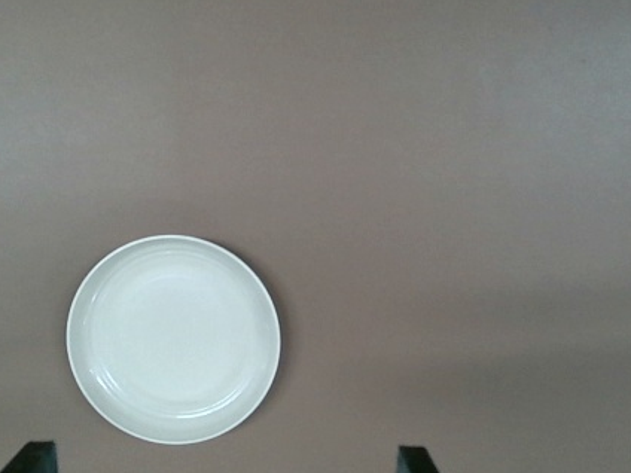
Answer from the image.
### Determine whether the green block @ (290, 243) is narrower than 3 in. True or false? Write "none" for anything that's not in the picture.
none

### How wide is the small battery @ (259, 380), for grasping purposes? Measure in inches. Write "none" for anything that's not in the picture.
none

